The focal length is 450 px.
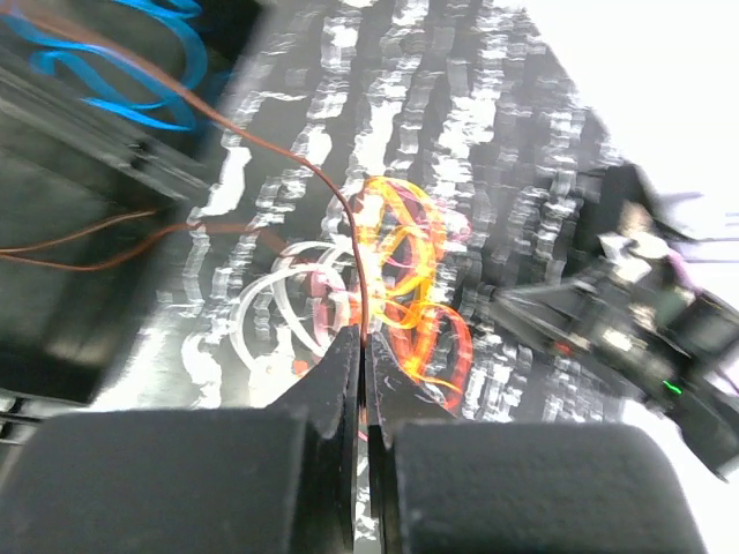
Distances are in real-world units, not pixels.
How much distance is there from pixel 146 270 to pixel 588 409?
67.4 cm

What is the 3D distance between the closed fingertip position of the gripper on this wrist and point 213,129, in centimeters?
14.8

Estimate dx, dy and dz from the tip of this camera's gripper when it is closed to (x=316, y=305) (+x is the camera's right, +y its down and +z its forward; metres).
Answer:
(-0.041, 0.000, 0.211)

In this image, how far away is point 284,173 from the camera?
0.338 meters

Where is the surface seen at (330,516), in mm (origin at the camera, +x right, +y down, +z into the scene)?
(-5, 32, 61)

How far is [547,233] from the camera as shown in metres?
0.601

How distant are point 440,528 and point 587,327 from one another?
46.6cm

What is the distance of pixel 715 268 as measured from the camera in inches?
33.82

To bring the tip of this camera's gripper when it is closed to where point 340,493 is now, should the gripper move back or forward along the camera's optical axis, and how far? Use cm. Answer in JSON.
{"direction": "back", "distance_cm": 9.1}

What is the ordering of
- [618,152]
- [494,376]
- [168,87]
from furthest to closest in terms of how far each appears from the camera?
[618,152] → [494,376] → [168,87]

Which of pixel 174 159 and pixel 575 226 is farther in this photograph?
pixel 575 226

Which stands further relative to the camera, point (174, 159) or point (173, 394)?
point (173, 394)

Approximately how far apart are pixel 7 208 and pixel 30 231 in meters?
0.015

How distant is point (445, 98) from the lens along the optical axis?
1.497 feet

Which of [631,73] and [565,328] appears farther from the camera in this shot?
[631,73]

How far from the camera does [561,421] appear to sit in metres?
0.645

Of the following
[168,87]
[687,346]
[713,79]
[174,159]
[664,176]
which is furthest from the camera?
[664,176]

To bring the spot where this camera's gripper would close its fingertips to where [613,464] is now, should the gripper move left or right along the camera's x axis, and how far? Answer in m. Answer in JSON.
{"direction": "right", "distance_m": 0.020}

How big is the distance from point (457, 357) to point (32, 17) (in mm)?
427

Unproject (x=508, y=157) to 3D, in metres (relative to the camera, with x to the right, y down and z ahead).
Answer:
(0.164, -0.148, 0.535)

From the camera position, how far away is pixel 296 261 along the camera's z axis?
0.347 metres

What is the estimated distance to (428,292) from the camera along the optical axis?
0.449 m

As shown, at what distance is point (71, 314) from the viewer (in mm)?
251

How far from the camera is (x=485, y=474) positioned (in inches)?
1.27

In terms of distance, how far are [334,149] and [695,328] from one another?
384mm

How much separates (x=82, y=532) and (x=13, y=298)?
0.267m

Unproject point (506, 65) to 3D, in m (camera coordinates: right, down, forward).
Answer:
(0.159, -0.254, 0.526)
